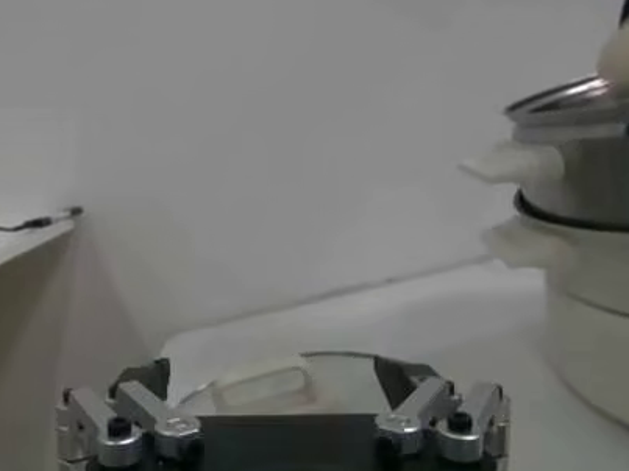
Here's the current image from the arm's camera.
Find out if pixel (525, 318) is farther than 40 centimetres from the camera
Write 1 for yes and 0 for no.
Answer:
1
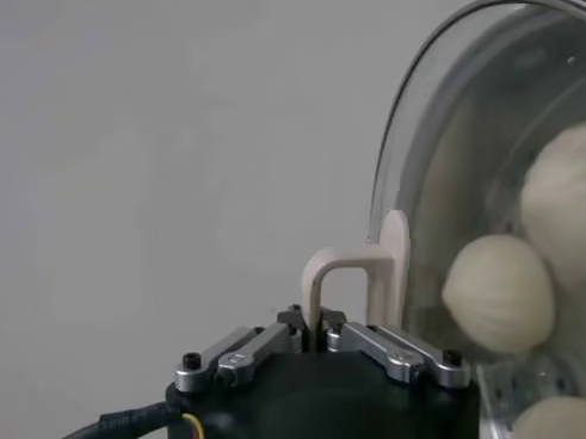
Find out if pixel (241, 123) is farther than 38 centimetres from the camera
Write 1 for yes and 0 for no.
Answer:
1
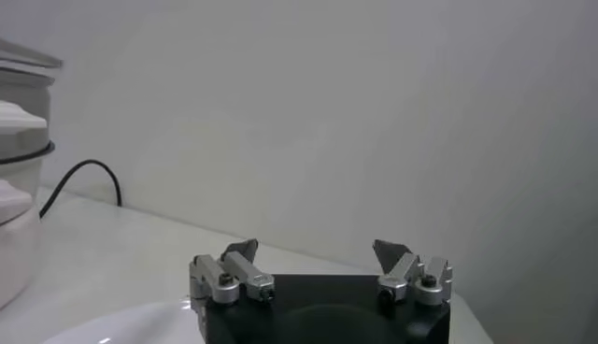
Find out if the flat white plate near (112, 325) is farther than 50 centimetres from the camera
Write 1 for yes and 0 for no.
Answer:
0
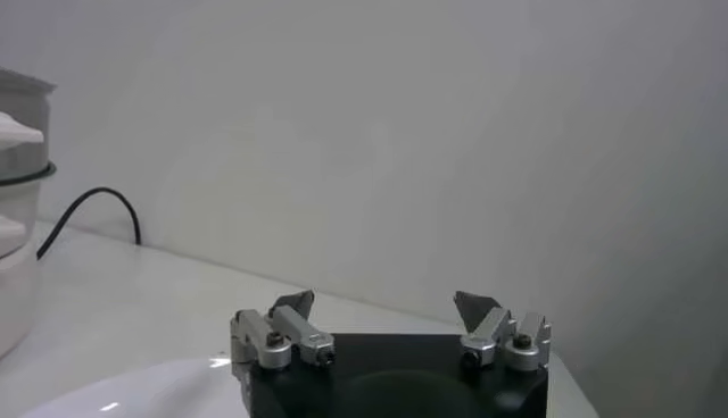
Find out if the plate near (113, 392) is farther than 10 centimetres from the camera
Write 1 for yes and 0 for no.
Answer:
1
